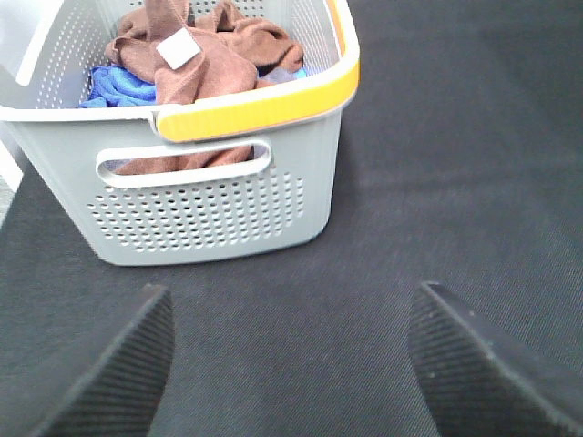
In the comparison between the point at [147, 91] and the point at [110, 63], the closer to the camera is the point at [147, 91].
The blue cloth at [114, 86] is at a depth of 48 cm.
The estimated depth of the point at [187, 304] from the camera is 40 cm.
The range from the camera to the point at [351, 75] is 31 cm.
The photo places the point at [428, 210] at a depth of 46 cm.
Taking depth into account, the point at [35, 159] and the point at [497, 242] are 40 cm apart.
